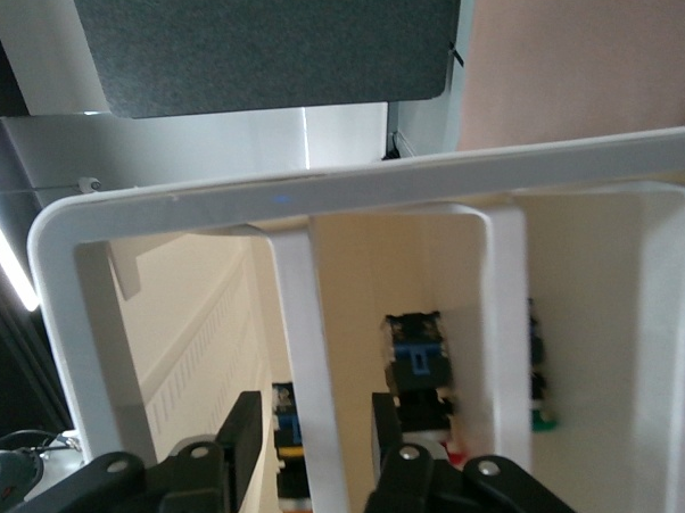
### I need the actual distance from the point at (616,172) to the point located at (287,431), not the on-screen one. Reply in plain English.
19.0 centimeters

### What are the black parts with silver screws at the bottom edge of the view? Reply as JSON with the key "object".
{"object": "gripper fingers"}

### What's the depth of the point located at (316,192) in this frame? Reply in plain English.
It's roughly 12.5 centimeters from the lens.

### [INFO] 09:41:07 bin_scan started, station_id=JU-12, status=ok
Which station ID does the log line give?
The log line gives the station ID as JU-12.

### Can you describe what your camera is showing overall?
A pale container with dividers fills much of the view, and small dark items with coloured parts sit inside its compartments. Black gripper fingers with metal screws reach in from the bottom edge. Behind the container are a dark grey panel, pale surfaces and a bright light at the left.

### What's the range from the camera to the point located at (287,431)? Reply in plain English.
It's roughly 23.0 centimeters from the lens.

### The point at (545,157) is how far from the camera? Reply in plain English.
The point at (545,157) sits about 12.9 centimeters away.

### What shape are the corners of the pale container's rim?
Rounded

